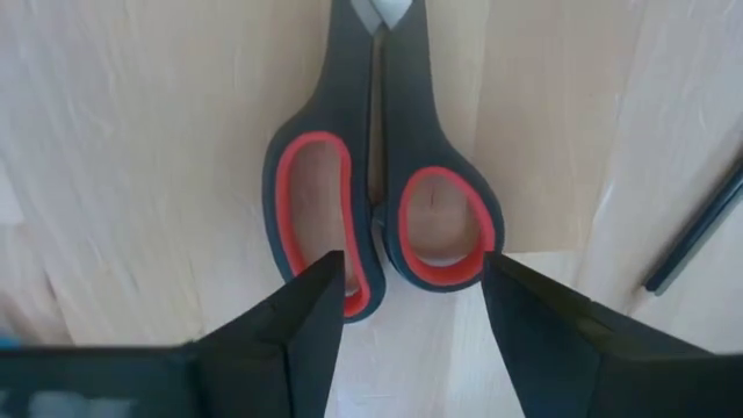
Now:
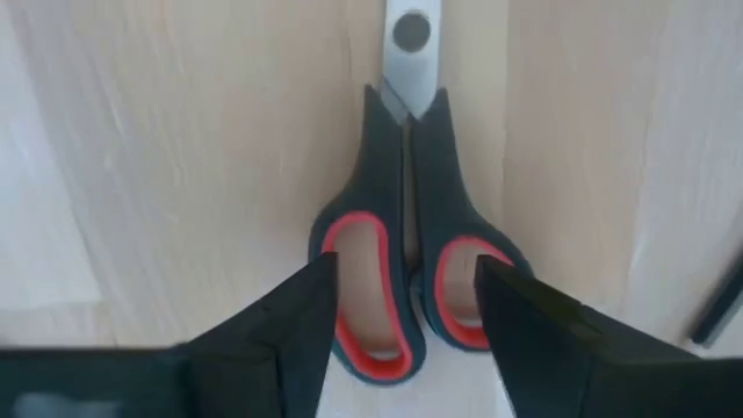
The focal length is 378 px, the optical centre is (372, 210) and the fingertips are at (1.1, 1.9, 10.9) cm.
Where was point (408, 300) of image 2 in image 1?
[370, 234]
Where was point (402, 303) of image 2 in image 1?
[363, 239]
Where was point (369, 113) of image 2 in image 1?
[337, 16]
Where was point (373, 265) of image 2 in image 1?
[333, 191]
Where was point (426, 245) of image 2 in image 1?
[391, 173]
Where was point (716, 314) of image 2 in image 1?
[673, 260]
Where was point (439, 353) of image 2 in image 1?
[397, 289]
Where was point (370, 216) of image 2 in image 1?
[333, 138]
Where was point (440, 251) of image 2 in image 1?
[406, 182]
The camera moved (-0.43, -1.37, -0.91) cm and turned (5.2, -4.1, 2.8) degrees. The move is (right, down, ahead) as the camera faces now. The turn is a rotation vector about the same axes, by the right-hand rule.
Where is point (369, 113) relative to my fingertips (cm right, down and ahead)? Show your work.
Match in image 1: (337, 16)
Lens distortion: small
With the camera's turn undone = (337, 16) rotated by (-5.2, 4.1, -2.8) degrees = (357, 59)
Disparity in y = 59 - 113 = -54 px
Pixels from centre = 59 - 210 = -151 px
Depth = (focal length · move down - pixels from centre · move ahead) / disparity = (378 · (-1.37) - (-151) · (-0.91)) / (-54) = (-517.86 - 137.41) / (-54) = -655.27 / (-54) = 12.1 cm
Right of the camera = (x - centre x) · depth / focal length = (369 - 372) · 12.1 / 378 = -0.1 cm
Down from the camera = (y - centre y) · depth / focal length = (113 - 210) · 12.1 / 378 = -3.1 cm
From the fingertips = (right, down, depth) - fingertips = (-0.1, -3.1, 12.1) - (1.1, 1.9, 10.9) = (-1.2, -5.0, 1.2) cm
Between the fingers? no
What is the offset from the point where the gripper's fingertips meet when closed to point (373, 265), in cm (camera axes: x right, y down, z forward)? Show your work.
Match in image 1: (333, 191)
Lens distortion: small
With the camera's turn undone = (333, 191) rotated by (-5.2, 4.1, -2.8) degrees = (360, 227)
Disparity in y = 227 - 265 = -38 px
Pixels from centre = 227 - 210 = 17 px
Depth = (focal length · move down - pixels from centre · move ahead) / disparity = (378 · (-1.37) - 17 · (-0.91)) / (-38) = (-517.86 - (-15.47)) / (-38) = -502.39 / (-38) = 13.2 cm
Right of the camera = (x - centre x) · depth / focal length = (373 - 372) · 13.2 / 378 = 0.0 cm
Down from the camera = (y - centre y) · depth / focal length = (265 - 210) · 13.2 / 378 = 1.9 cm
From the fingertips = (right, down, depth) - fingertips = (0.0, 1.9, 13.2) - (1.1, 1.9, 10.9) = (-1.1, 0.0, 2.3) cm
Between the fingers? no
